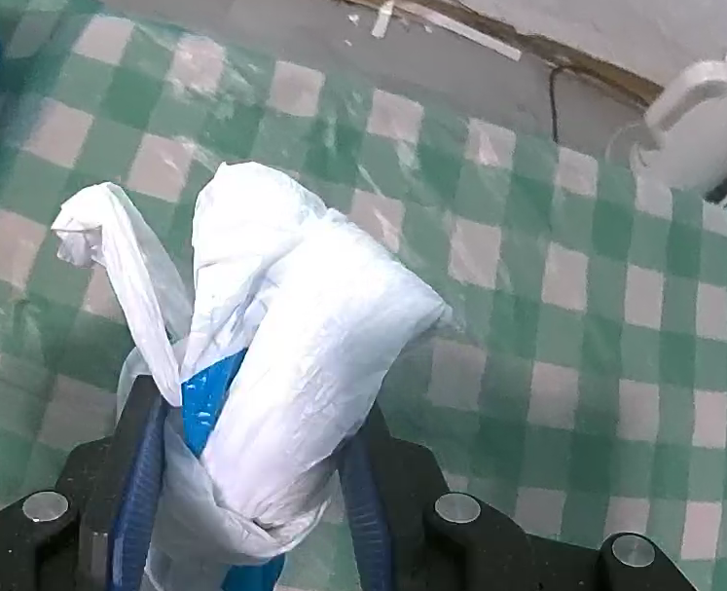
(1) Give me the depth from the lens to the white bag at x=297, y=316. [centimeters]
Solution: 9.9 cm.
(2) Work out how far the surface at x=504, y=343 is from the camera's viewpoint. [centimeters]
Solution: 32.1 cm.
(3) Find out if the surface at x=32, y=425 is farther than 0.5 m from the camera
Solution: No.
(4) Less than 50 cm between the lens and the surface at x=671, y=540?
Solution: Yes.
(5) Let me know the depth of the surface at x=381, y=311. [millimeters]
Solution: 99 mm.
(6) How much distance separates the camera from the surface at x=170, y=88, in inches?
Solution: 12.1 in.
